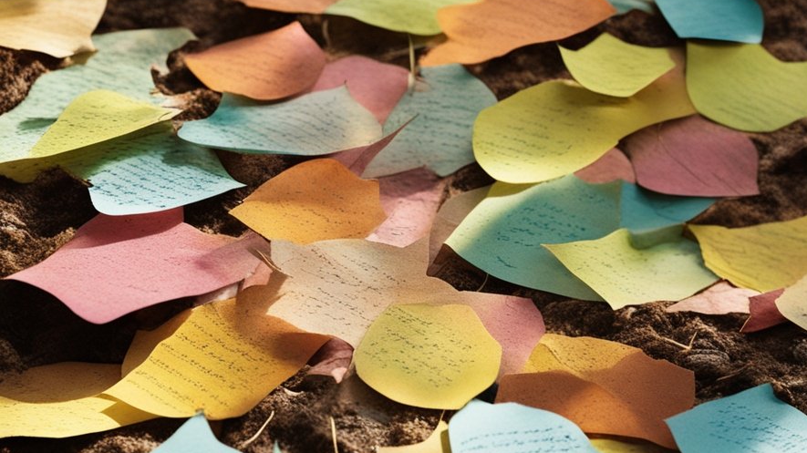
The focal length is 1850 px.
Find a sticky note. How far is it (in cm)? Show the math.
Location: (138, 264)
Edge pixels: (6, 278), (249, 252)
Apparent size = sqrt((249 - 6)^2 + (278 - 252)^2) = 244 px
True size ≈ 9.9 cm
Depth = focal length * true size / apparent size = 1850 * 9.9 / 244 = 75.1 cm
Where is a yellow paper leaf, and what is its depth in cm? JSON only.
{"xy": [779, 250], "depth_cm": 78.8}
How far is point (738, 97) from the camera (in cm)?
86.2
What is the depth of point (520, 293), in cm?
77.1
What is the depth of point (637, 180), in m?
0.82
